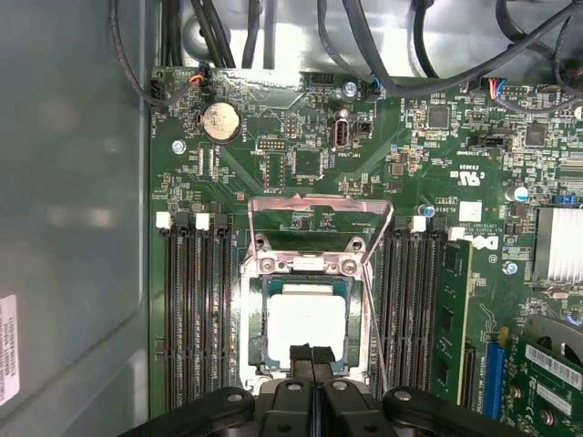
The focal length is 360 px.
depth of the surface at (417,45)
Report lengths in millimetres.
210 mm or so.
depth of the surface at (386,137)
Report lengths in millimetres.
207 mm or so.
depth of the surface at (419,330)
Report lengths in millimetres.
214 mm or so.
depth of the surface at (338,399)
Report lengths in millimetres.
104 mm or so.
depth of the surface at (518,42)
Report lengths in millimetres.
190 mm or so.
